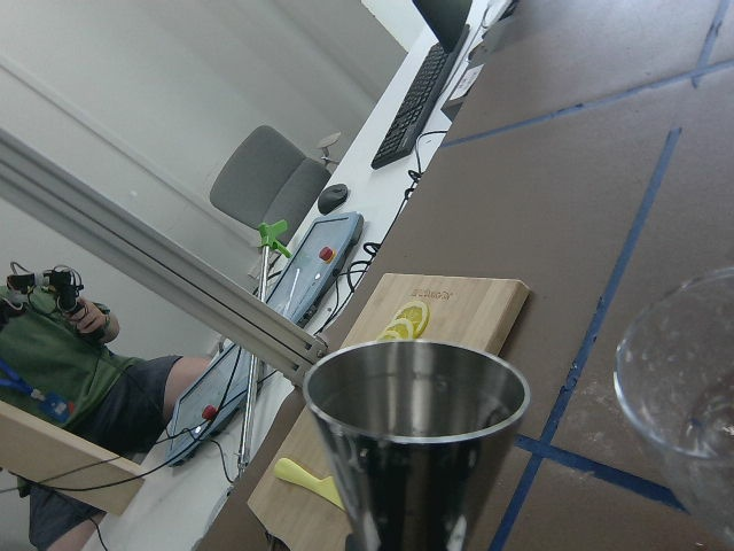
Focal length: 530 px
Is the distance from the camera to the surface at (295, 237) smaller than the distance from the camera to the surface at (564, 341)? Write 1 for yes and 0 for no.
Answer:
0
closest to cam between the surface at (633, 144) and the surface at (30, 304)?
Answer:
the surface at (633, 144)
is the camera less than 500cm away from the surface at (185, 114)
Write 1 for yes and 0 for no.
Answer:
1
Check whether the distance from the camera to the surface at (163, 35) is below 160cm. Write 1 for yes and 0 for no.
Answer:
0
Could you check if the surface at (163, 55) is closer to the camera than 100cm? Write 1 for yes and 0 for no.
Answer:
0
